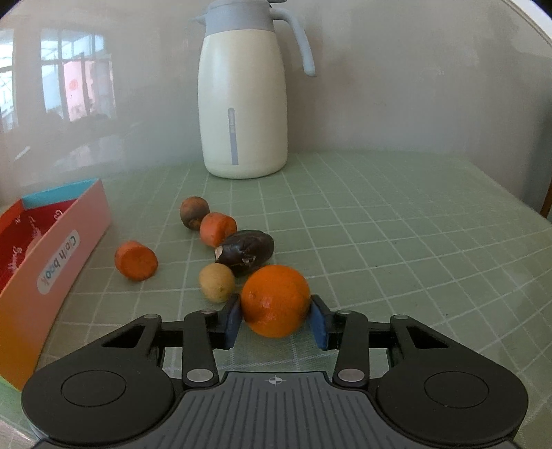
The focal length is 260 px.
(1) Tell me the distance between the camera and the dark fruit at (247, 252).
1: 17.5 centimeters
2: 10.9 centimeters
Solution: 1
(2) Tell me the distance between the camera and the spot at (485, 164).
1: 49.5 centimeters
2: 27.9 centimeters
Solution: 1
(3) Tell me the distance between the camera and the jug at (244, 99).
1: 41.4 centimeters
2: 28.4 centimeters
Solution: 2
